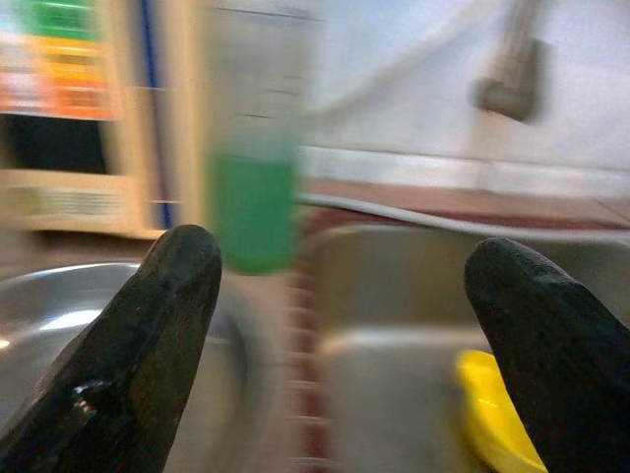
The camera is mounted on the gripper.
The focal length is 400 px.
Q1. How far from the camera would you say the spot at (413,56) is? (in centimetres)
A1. 39.5 cm or so.

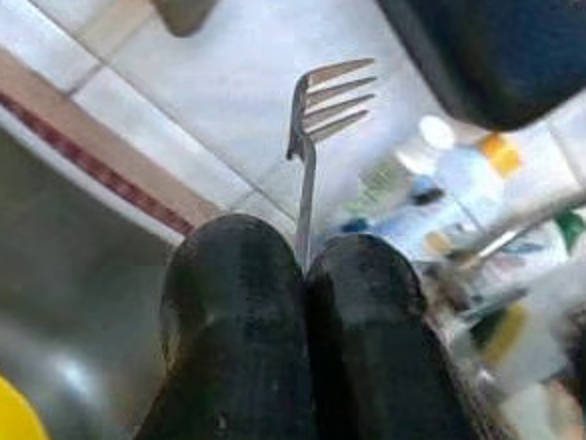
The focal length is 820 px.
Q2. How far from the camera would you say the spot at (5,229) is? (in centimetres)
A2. 50.6 cm or so.

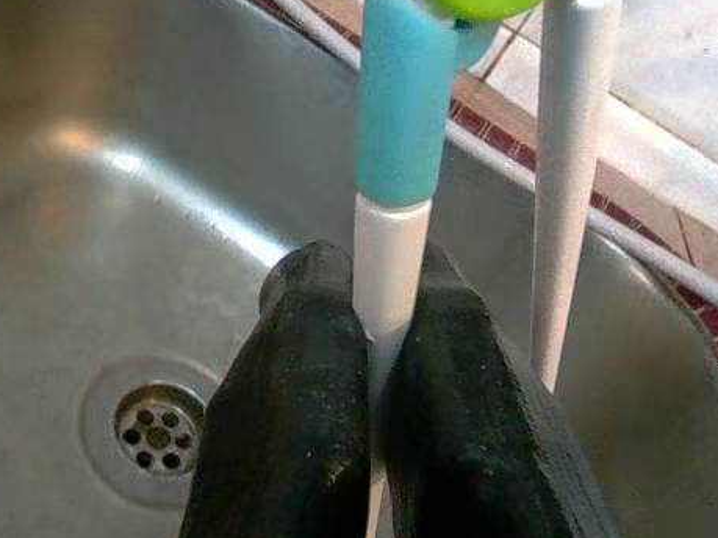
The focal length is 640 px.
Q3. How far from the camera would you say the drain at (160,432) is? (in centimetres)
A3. 31.9 cm or so.

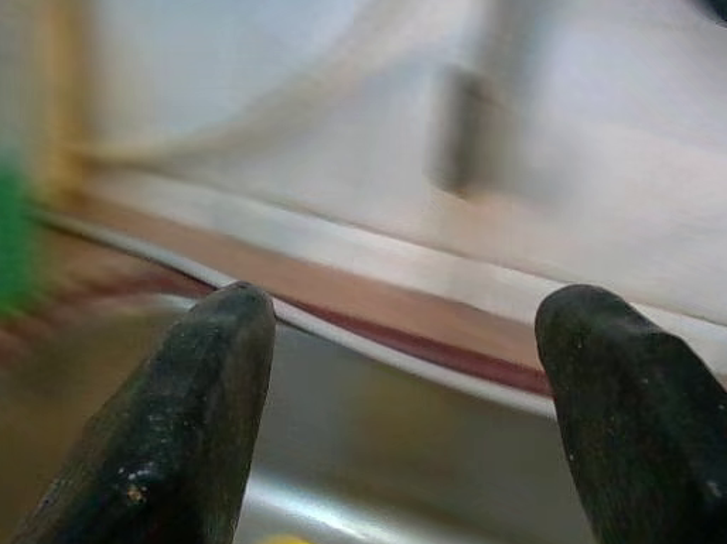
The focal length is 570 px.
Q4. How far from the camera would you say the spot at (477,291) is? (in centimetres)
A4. 42.4 cm or so.

